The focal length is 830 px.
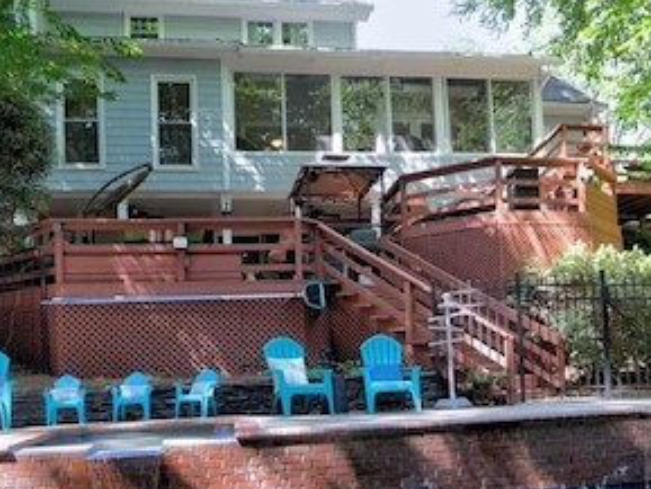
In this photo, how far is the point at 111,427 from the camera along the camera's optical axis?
28.1ft

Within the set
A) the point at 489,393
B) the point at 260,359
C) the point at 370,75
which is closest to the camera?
the point at 489,393

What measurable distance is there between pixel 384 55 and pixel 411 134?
1926 mm

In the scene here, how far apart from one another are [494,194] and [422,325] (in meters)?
3.51

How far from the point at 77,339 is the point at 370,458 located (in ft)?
18.3

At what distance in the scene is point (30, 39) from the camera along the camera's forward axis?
42.7 ft

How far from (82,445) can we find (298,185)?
364 inches

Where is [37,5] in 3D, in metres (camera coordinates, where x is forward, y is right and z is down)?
(15.25, -4.96, -4.06)

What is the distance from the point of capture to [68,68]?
15.8m

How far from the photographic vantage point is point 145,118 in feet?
58.5

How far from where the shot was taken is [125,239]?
1626 centimetres

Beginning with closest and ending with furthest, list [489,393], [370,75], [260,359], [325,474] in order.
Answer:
[325,474], [489,393], [260,359], [370,75]

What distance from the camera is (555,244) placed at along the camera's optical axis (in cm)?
1345

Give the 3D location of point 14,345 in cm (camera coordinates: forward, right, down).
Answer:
(1251, -460, 154)

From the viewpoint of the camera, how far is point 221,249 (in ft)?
39.2

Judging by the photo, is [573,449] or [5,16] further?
[5,16]

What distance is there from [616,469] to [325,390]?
333cm

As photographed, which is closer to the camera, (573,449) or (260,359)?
(573,449)

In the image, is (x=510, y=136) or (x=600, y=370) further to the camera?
(x=510, y=136)

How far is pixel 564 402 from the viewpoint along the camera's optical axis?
29.1 ft

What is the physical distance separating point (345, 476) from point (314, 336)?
524 cm

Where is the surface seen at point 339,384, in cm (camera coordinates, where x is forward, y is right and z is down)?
(985, 17, 168)

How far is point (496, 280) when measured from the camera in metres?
13.1
